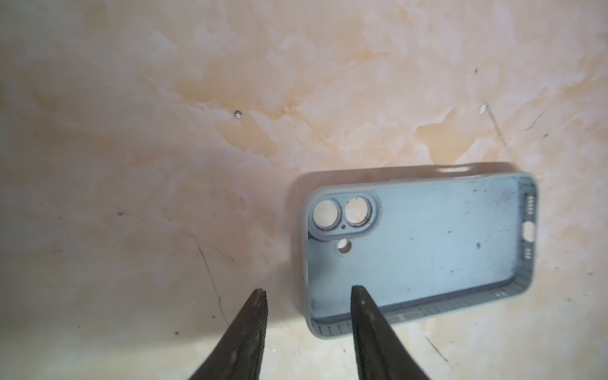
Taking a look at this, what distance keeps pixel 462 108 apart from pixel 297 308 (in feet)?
0.469

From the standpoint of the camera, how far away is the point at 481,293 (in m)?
0.139

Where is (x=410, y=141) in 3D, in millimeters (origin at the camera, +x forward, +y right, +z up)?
(118, 60, 26)

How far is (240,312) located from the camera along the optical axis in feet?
0.257

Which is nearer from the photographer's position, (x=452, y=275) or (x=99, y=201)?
(x=99, y=201)

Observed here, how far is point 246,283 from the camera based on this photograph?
11.0 centimetres

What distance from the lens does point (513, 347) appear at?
15.2cm

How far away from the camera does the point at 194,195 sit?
0.101 m

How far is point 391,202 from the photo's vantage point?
4.72 inches

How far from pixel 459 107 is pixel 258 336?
0.498 feet

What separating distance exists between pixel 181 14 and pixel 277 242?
10.6 centimetres

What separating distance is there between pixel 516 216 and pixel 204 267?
193 millimetres

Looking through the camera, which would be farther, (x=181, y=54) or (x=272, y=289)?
(x=272, y=289)

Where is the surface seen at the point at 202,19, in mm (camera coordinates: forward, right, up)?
(93, -45, 71)

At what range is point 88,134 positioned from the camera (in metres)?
0.090

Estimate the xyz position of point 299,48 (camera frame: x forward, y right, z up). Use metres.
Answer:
(0.102, -0.002, 0.065)

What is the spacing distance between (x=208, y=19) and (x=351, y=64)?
0.229ft

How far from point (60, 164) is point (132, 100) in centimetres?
3.8

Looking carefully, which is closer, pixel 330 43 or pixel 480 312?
pixel 330 43

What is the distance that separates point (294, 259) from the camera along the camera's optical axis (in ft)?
0.372

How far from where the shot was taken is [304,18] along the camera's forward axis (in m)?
0.100
